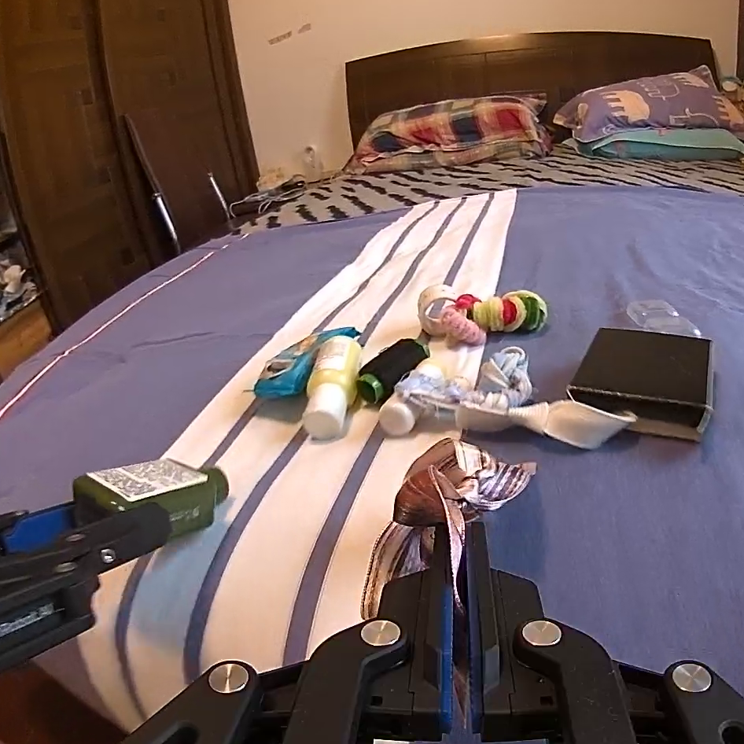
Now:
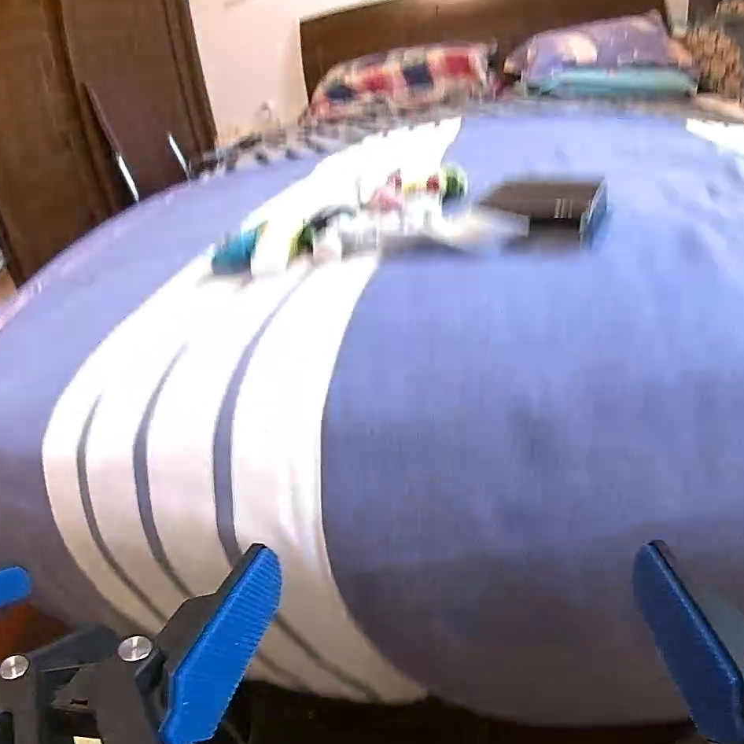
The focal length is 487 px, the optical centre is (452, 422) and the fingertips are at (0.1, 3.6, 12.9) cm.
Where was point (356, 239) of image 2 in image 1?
[432, 411]
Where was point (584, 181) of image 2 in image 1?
[687, 335]
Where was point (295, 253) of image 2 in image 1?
[353, 400]
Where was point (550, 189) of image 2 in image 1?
[652, 346]
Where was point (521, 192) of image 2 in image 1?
[619, 351]
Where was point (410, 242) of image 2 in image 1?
[498, 426]
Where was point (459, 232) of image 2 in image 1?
[561, 423]
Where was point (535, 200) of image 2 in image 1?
[639, 369]
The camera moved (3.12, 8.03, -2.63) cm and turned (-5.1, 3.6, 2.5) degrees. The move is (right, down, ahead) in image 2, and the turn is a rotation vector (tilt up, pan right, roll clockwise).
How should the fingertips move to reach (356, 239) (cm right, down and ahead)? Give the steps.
Same point in image 1: (432, 411)
Lens distortion: too large to triangulate
Depth by eye ≈ 27.8 cm
Right of the camera ≈ -5.9 cm
Down from the camera ≈ -11.2 cm
Offset = (right, down, depth) - fingertips = (-5.9, -11.2, 27.8) - (0.1, 3.6, 12.9) = (-6.0, -14.8, 14.9) cm
Would the fingertips close on that exact spot? no
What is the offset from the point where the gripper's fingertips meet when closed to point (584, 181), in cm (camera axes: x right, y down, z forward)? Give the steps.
Same point in image 1: (687, 335)
Lens distortion: too large to triangulate
Depth by eye ≈ 28.0 cm
Right of the camera ≈ 8.6 cm
Down from the camera ≈ -15.7 cm
Offset = (right, down, depth) - fingertips = (8.6, -15.7, 28.0) - (0.1, 3.6, 12.9) = (8.5, -19.3, 15.1) cm
Would the fingertips close on that exact spot? no
